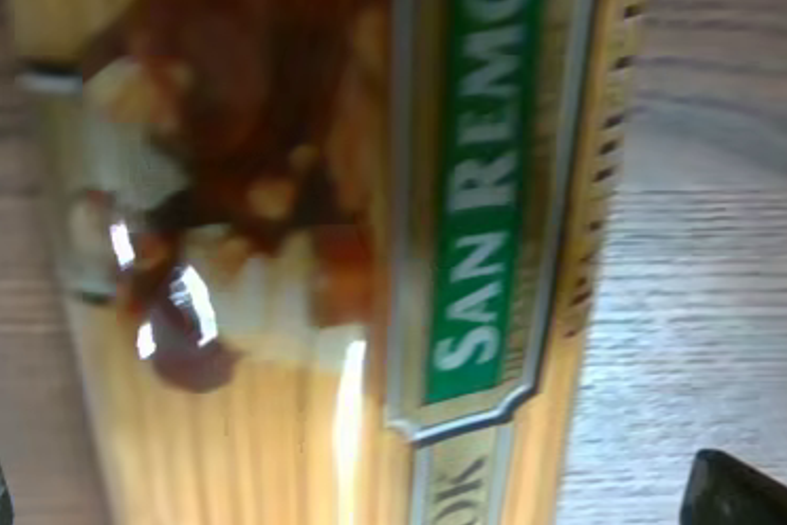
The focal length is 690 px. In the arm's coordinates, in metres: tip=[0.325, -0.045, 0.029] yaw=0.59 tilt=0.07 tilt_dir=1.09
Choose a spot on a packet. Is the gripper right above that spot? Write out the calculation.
Packet: at (326, 28)
Going straight down, the gripper lands at: (343, 451)
Offset right in the image ≈ -0.002 m
Offset up in the image ≈ 0.060 m
Image right, in the arm's axes = (cos(yaw), sin(yaw)) = (cos(0.59), sin(0.59)) = (0.831, 0.556)
Image up, in the arm's axes = (-sin(yaw), cos(yaw)) = (-0.556, 0.831)
Move = offset right × image right + offset up × image up = -0.002 × (0.831, 0.556) + 0.060 × (-0.556, 0.831) = (-0.035, 0.049) m
Target = tip + move = (0.325, -0.045) + (-0.035, 0.049) = (0.290, 0.004) m
Distance to move = √((-0.035)² + 0.049²) = 0.060 m
Lined up (within 0.02 m)? 0.060 ≥ 0.02, so no
